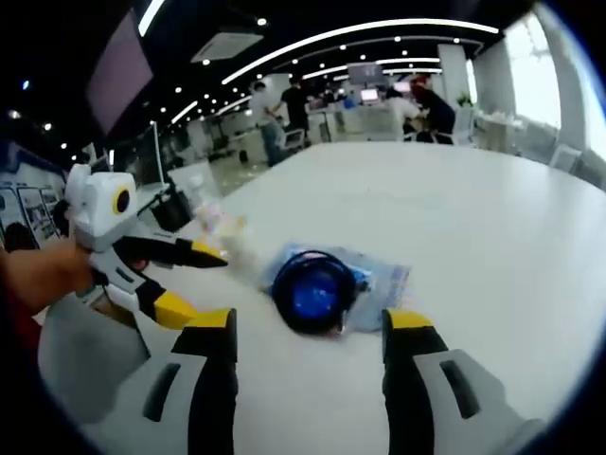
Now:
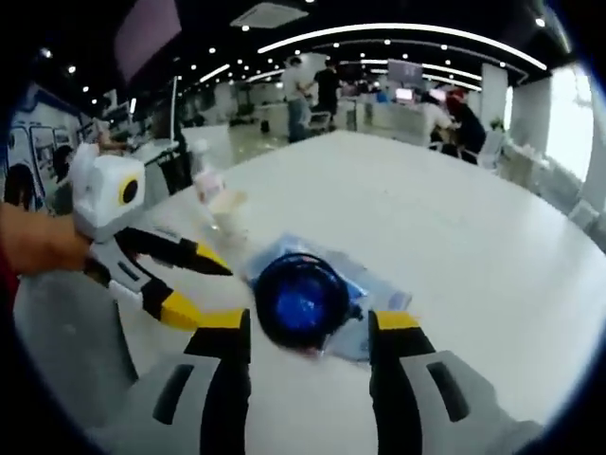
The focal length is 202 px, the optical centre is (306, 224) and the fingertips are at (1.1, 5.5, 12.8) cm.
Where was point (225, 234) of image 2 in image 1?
[235, 255]
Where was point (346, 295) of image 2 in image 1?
[353, 279]
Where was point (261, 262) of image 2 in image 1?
[273, 271]
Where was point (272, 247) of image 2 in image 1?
[279, 256]
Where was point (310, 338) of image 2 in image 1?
[328, 322]
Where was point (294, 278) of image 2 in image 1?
[304, 275]
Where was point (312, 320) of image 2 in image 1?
[328, 306]
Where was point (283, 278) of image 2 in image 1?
[295, 278]
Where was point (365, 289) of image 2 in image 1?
[368, 270]
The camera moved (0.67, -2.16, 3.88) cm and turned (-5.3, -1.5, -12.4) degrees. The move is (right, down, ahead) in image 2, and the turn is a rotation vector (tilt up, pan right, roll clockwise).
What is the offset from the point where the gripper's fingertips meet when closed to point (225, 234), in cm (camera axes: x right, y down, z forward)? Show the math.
Same point in image 1: (235, 255)
Lens distortion: too large to triangulate
Depth by eye ~ 30.8 cm
Right of the camera ~ -13.1 cm
Down from the camera ~ 1.7 cm
Offset = (right, down, depth) - fingertips = (-13.1, 1.7, 30.8) - (1.1, 5.5, 12.8) = (-14.2, -3.8, 18.0) cm
Would closing now pinch that exact spot? no
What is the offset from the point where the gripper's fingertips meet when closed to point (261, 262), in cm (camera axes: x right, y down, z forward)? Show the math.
Same point in image 1: (273, 271)
Lens distortion: small
Corrected for the turn = (273, 271) rotated by (5.3, 1.5, 12.4) degrees = (272, 244)
Parallax in y = 244 - 262 = -18 px
Pixels from centre = 244 - 224 = 20 px
Depth = (focal length * move down - pixels from centre * move ahead) / parallax = (202 * (-2.16) - 20 * 3.88) / (-18) = (-436.32 - 77.6) / (-18) = -513.92 / (-18) = 28.6 cm
Right of the camera ~ -6.6 cm
Down from the camera ~ 5.6 cm
Offset = (right, down, depth) - fingertips = (-6.6, 5.6, 28.6) - (1.1, 5.5, 12.8) = (-7.7, 0.1, 15.8) cm
Would closing now pinch that exact spot? no
